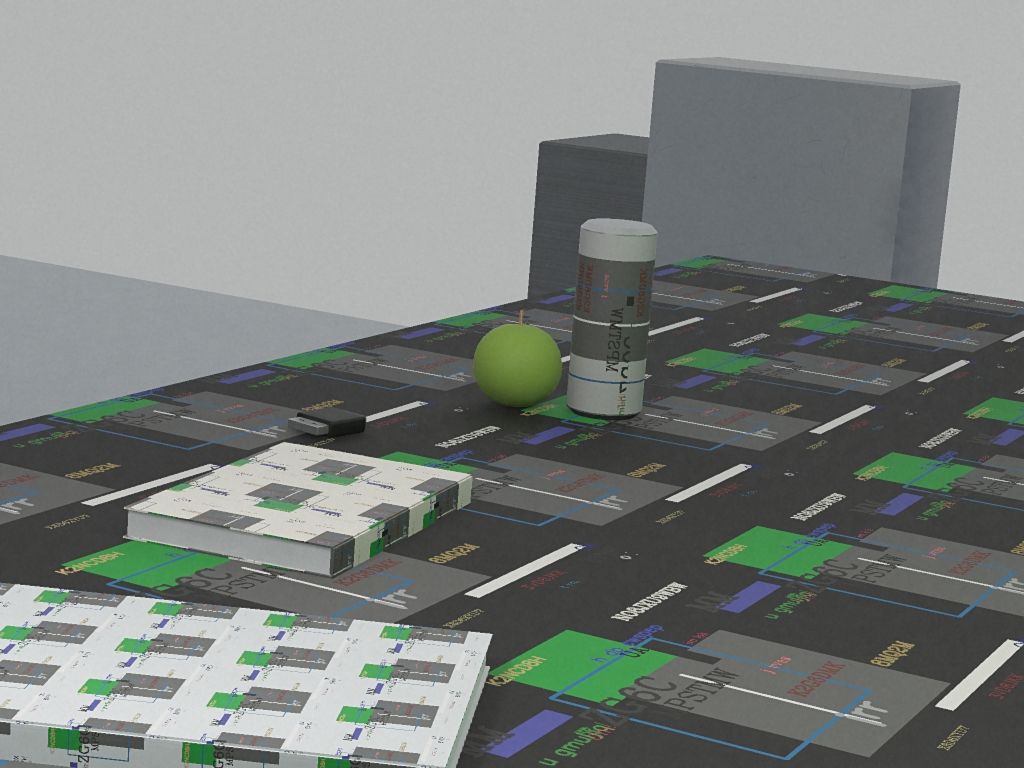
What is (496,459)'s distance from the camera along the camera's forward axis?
1.354 meters

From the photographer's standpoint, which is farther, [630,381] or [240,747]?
[630,381]

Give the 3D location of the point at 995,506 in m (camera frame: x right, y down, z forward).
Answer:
(0.299, 0.076, 1.331)

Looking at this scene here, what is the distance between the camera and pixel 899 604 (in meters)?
1.114

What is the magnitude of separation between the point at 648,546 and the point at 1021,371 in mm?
699

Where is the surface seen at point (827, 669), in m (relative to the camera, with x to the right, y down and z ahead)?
(0.147, 0.133, 1.004)

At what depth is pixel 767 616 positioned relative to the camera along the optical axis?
1.077 m

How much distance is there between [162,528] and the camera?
3.672 ft

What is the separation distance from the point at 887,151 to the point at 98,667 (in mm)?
1815

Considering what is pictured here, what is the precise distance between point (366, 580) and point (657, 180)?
166.8cm

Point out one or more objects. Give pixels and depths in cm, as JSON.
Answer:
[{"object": "can", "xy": [611, 318], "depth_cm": 146.8}]

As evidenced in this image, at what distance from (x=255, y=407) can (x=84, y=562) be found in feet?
1.229

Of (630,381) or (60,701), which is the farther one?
(630,381)

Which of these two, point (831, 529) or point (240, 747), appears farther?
point (831, 529)

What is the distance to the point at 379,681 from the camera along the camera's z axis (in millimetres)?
896

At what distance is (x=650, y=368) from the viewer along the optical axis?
5.506ft

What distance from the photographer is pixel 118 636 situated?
92.7cm

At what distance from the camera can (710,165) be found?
2.659 metres
